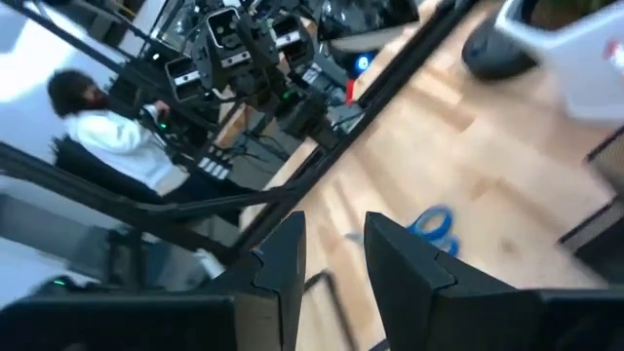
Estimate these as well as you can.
<question>Would the gripper still be short of the blue-handled scissors after advancing 40 cm in the direction it points?
[A] Yes
[B] No</question>
<answer>[B]</answer>
<question>Is the blue-handled scissors to the gripper's left or to its right?
[A] right
[B] left</question>
<answer>[A]</answer>
